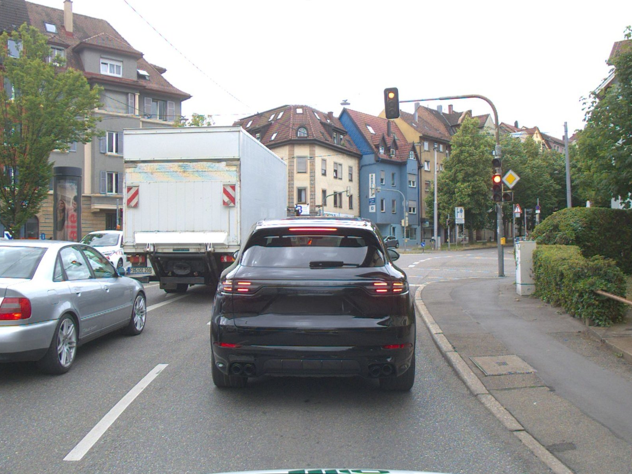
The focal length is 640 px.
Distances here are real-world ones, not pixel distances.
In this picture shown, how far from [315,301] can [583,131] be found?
47.2 ft

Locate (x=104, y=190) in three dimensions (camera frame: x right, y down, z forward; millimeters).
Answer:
(-17447, -3644, 52414)

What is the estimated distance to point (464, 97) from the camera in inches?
824

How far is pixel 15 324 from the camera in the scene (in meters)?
6.04

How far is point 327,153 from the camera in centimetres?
7208

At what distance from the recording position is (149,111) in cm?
5606

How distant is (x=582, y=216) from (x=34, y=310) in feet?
44.3

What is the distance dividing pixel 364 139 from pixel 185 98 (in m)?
27.7

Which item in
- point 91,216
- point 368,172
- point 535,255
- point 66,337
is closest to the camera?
point 66,337

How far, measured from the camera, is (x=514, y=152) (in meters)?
70.3

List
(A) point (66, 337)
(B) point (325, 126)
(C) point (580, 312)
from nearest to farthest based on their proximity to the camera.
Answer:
(A) point (66, 337)
(C) point (580, 312)
(B) point (325, 126)

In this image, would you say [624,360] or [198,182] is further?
[198,182]

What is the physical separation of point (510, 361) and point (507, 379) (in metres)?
0.65

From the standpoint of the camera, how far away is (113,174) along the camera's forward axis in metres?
53.1

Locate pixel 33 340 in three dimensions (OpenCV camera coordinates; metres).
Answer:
(-2.75, 0.97, 6.19)

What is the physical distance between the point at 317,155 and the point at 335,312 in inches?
2565

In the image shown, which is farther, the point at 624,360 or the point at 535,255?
the point at 535,255

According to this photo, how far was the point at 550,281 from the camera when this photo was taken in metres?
11.4

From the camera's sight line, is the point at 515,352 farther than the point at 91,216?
No

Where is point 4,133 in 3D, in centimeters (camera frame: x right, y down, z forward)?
(-1490, -472, 3028)

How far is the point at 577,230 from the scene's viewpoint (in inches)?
618

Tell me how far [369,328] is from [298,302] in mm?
657

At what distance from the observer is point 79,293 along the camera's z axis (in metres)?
7.14
